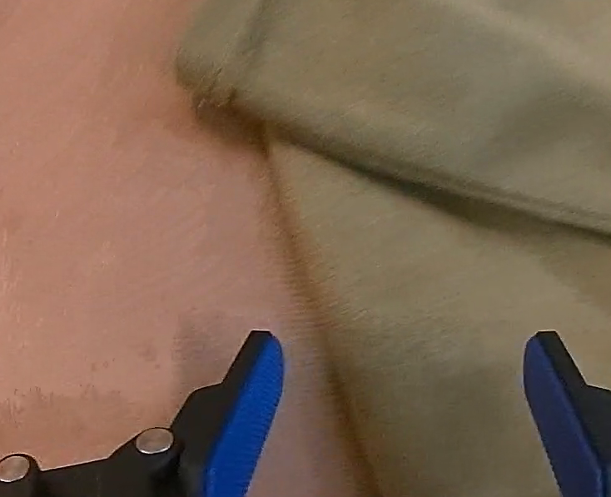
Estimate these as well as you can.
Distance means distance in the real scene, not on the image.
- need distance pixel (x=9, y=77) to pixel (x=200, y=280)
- 0.086 m
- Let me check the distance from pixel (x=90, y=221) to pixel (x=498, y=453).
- 0.139 m
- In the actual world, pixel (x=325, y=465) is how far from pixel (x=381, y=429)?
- 0.024 m
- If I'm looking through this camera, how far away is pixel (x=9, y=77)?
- 0.132 m
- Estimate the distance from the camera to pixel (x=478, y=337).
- 0.147 m
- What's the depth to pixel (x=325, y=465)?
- 0.148 m
